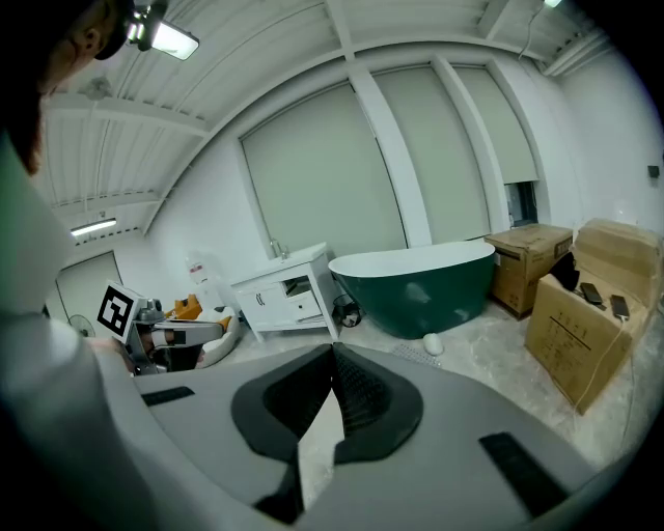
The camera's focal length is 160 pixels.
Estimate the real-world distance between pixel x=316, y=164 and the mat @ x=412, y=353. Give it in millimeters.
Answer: ~1892 mm
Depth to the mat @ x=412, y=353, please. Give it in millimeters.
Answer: Roughly 905 mm.
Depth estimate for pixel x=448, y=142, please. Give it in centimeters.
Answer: Estimated at 110.1 cm.
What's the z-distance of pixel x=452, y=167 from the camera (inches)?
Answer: It's roughly 46.1 in from the lens.
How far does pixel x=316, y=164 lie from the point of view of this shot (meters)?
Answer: 1.486 m, roughly.
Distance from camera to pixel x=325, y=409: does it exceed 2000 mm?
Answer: No
